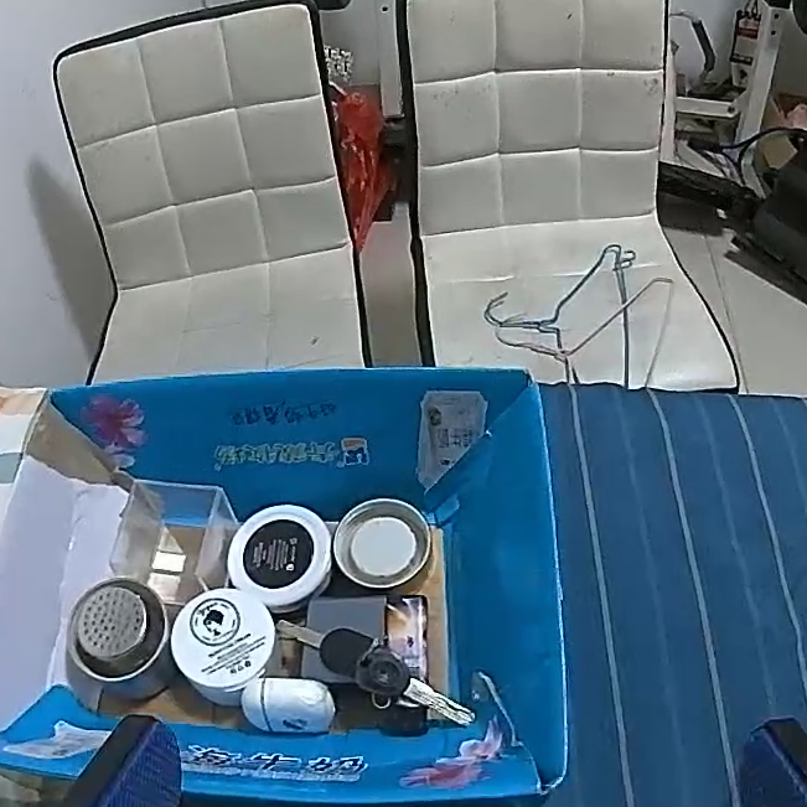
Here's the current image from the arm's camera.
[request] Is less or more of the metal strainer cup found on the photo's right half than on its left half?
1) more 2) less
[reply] 2
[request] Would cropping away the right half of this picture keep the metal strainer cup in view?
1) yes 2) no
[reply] 1
